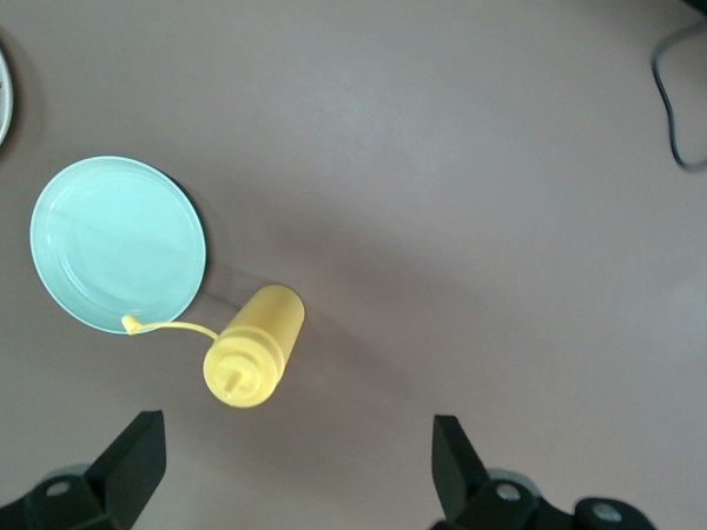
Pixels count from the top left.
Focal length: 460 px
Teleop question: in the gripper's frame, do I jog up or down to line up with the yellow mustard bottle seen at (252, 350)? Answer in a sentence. In the tool frame, pointing straight at the yellow mustard bottle seen at (252, 350) requires the gripper to move down.
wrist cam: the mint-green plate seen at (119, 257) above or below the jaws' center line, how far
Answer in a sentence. The TCP, moving up or down in the tool frame to center on the mint-green plate seen at (119, 257), needs to go 2.1 centimetres up.
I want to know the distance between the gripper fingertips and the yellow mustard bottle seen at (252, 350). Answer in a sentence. From the end effector fingertips to the yellow mustard bottle seen at (252, 350) it is 20.7 centimetres.
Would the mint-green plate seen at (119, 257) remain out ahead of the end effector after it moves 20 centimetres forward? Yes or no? yes
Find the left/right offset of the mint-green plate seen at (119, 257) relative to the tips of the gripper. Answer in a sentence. Measured sideways from the fingers, the position of the mint-green plate seen at (119, 257) is 22.9 centimetres left.
